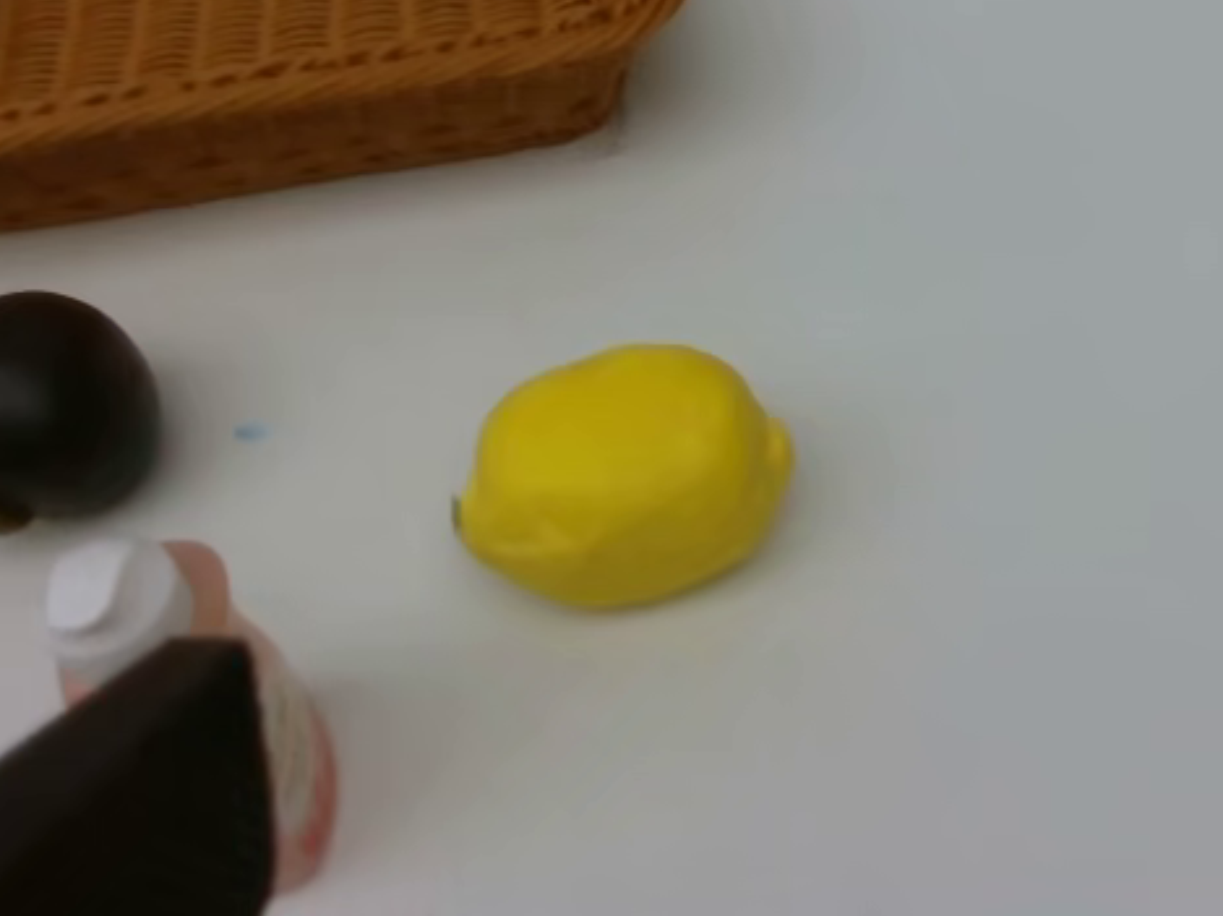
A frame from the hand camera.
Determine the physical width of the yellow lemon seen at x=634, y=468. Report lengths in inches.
Maybe 3.5 inches.
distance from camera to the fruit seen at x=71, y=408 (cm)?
Approximately 42.4 centimeters.
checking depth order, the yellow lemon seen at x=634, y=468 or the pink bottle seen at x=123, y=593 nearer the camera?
Closer: the pink bottle
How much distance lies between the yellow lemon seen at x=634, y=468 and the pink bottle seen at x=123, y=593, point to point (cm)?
Roughly 12.3 centimeters.
